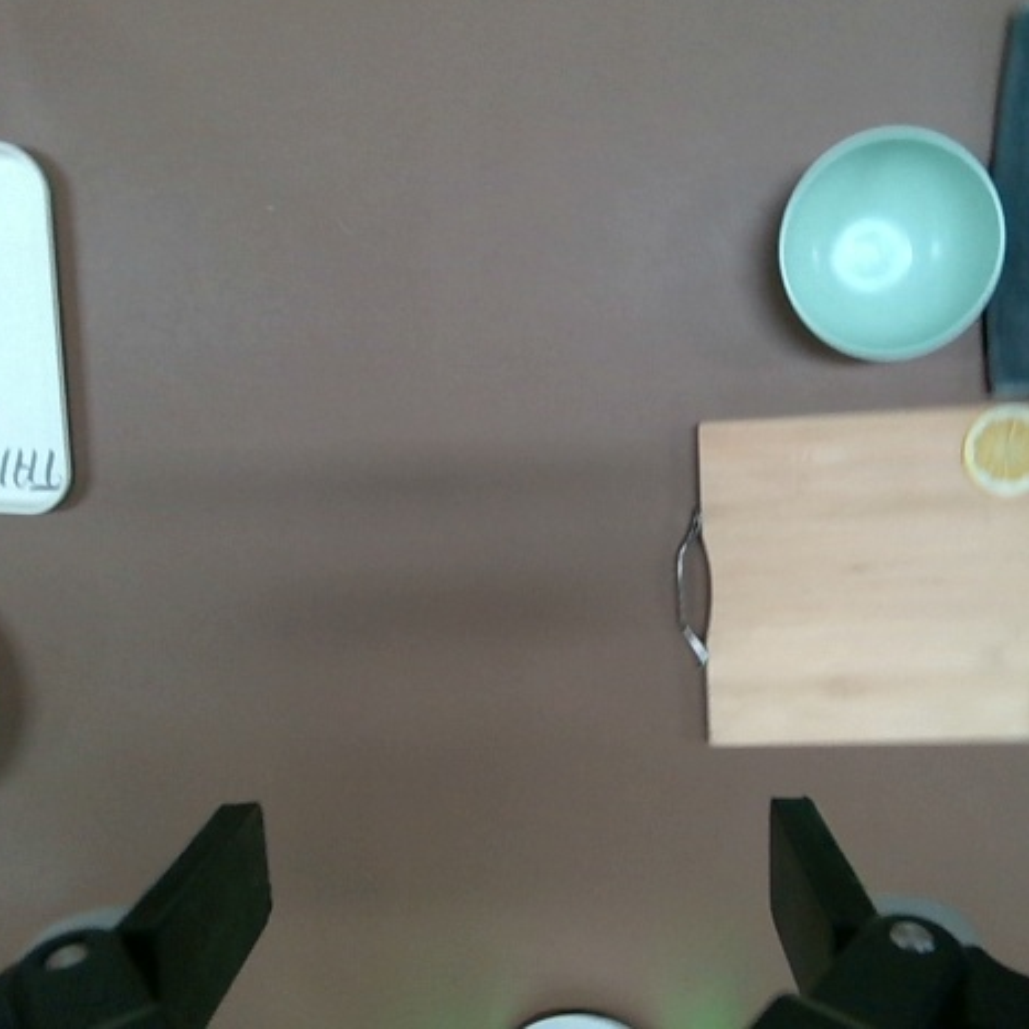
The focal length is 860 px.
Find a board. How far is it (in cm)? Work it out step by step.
Location: (902, 610)
Edge pixels: (947, 407), (951, 741)
Apparent size = √((951 - 947)² + (741 - 407)²) = 334 px
Real size ≈ 24.0 cm
Distance = focal length × real size / apparent size = 860 × 24.0 / 334 = 61.8 cm
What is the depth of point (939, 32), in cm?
53.7
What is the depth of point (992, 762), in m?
0.618
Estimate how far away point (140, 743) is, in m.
0.681
